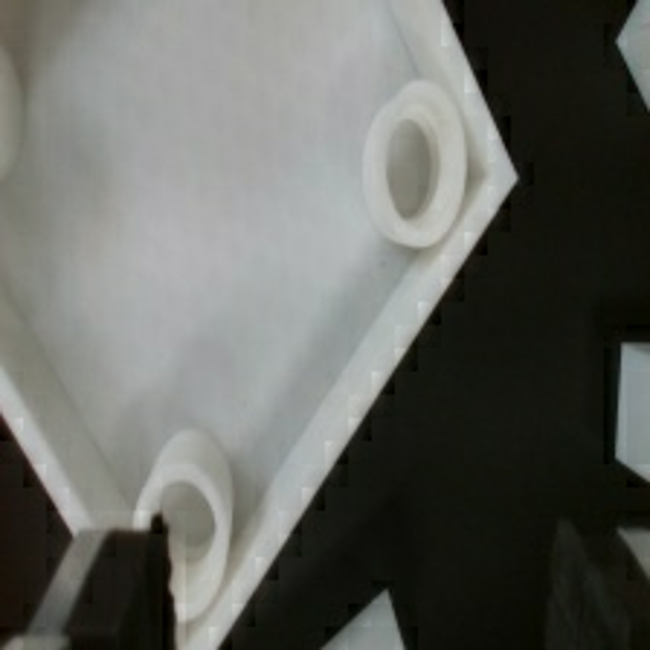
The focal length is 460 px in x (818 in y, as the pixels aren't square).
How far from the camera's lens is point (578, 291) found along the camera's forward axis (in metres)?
0.204

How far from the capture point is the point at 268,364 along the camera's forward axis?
0.189 meters

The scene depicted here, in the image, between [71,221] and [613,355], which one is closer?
[71,221]

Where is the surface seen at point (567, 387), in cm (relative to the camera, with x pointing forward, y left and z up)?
(20.6, -10.6, -1.7)

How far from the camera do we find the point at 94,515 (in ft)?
0.587

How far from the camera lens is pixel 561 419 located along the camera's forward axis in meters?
0.207

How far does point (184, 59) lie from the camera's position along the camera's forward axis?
0.177 m

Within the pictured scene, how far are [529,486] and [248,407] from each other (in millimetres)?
127

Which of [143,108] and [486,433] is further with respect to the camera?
[486,433]

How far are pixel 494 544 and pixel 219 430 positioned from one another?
0.411 ft

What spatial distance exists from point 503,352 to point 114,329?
0.532 feet

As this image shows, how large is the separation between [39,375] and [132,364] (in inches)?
1.35

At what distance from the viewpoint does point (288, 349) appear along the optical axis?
0.621 feet

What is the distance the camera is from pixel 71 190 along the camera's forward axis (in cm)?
17.6

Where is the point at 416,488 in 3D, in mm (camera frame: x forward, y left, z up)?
(201, -38, -42)

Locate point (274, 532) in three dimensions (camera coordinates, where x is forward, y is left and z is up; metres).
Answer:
(0.168, 0.020, -0.044)

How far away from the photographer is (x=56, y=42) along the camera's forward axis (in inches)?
6.75

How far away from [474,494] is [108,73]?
17.9 cm

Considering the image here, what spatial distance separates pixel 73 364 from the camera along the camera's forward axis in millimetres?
180

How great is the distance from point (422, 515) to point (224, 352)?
0.094 m
